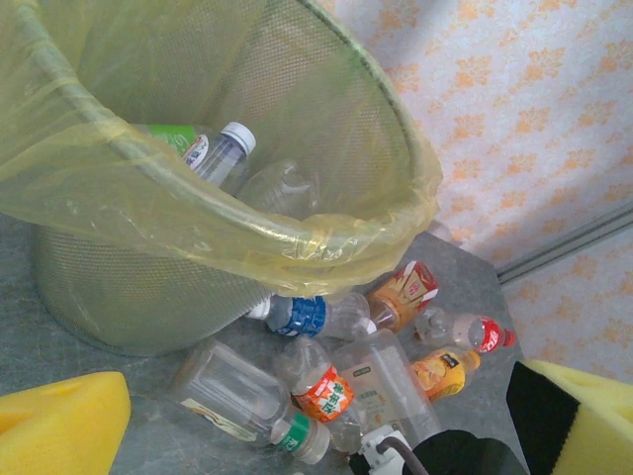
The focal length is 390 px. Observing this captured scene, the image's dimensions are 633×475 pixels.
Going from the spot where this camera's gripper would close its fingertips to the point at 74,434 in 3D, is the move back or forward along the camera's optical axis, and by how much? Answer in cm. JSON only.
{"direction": "back", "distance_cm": 1.8}

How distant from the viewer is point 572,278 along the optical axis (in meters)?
0.815

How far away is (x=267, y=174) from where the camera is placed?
0.361 m

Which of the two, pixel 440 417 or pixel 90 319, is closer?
pixel 90 319

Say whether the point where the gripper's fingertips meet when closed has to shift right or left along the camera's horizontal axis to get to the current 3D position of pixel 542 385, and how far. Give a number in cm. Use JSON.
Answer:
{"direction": "right", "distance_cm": 4.7}

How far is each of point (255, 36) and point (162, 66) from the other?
0.288 feet

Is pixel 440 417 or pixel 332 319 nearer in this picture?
pixel 332 319

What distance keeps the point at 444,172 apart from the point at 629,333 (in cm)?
45.2

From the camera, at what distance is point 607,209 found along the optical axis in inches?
30.06

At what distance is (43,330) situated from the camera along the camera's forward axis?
340 millimetres

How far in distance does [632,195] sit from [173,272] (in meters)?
0.862

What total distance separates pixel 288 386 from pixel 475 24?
0.485 m

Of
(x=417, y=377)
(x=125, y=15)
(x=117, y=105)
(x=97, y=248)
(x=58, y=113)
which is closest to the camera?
(x=58, y=113)

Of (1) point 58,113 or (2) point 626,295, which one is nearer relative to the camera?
(1) point 58,113

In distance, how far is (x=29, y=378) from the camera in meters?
0.318

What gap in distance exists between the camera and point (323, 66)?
0.352 metres

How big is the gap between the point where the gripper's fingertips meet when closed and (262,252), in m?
0.095

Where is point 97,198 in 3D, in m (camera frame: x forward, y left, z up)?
(0.160, 0.088, 0.017)

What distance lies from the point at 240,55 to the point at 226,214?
9.97 inches

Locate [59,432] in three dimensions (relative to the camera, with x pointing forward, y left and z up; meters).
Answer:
(0.072, 0.047, -0.036)

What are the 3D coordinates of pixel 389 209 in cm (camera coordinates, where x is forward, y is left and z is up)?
(22.6, -4.5, 1.7)

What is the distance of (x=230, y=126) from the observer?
35.1cm

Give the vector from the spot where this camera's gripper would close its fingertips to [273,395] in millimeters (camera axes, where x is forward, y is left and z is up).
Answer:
(287, 39, -119)

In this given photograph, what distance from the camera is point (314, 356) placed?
426mm

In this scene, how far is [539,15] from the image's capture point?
0.470 m

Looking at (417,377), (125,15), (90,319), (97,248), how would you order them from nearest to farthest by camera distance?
(97,248)
(125,15)
(90,319)
(417,377)

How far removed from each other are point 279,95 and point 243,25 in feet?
0.225
